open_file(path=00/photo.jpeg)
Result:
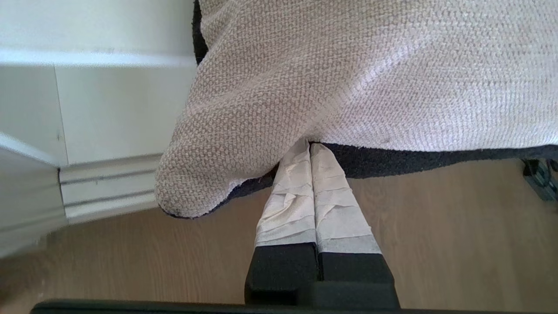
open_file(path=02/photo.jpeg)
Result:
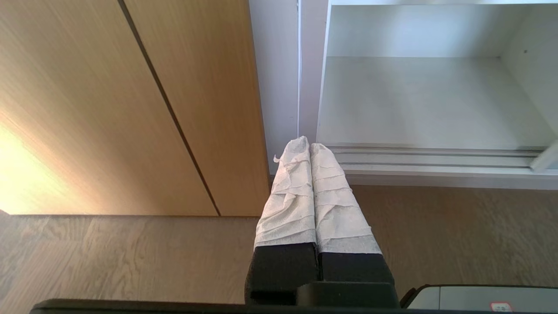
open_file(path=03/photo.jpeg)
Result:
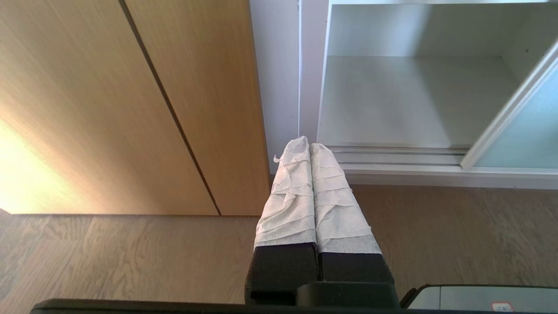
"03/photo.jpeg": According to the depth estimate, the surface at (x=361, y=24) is 110.1 centimetres from the camera.
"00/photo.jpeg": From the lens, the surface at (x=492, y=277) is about 126.1 centimetres away.
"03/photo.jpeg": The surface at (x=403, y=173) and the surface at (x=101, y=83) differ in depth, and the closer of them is the surface at (x=101, y=83).
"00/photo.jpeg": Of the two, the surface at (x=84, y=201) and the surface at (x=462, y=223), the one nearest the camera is the surface at (x=84, y=201).
